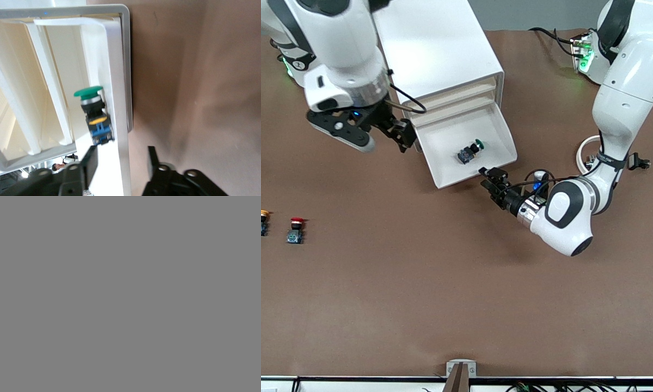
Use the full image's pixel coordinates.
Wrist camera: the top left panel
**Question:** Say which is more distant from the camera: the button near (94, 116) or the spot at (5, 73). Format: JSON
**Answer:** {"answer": "spot at (5, 73)"}

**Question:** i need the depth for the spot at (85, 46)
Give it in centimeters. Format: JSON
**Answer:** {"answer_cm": 31.1}

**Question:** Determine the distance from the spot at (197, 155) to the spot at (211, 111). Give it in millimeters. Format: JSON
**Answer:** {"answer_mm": 63}

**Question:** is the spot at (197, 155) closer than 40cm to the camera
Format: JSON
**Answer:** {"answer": true}

